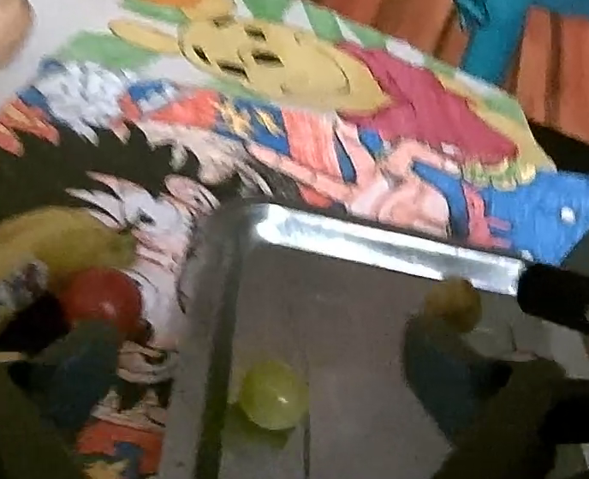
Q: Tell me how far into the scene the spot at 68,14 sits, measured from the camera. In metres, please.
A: 0.439
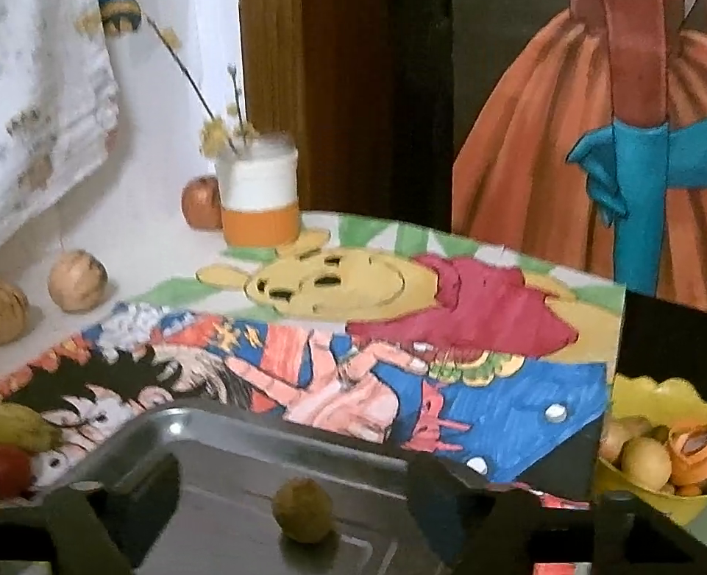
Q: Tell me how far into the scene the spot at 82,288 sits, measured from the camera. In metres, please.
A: 0.410
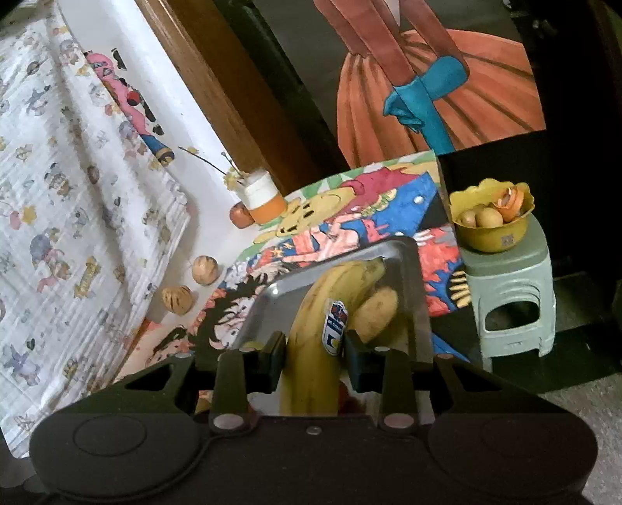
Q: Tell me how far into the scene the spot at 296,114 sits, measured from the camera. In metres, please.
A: 0.740
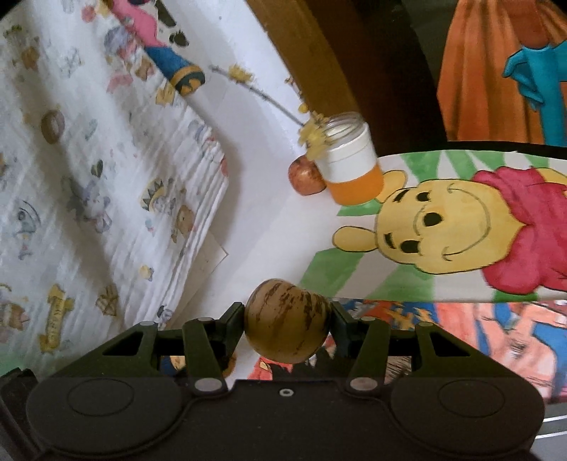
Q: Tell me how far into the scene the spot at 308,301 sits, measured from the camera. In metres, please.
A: 0.121
